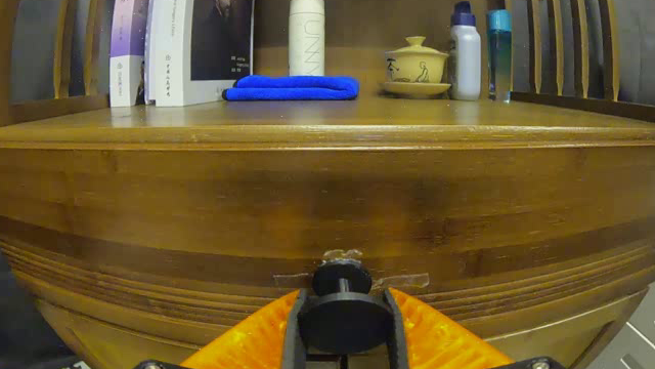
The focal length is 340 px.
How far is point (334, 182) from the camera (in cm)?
13.9
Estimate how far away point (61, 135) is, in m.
0.13
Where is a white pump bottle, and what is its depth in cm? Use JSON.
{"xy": [306, 5], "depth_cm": 35.1}
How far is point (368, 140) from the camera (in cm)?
13.9
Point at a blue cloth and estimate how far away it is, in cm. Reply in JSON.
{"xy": [256, 87], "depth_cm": 33.7}
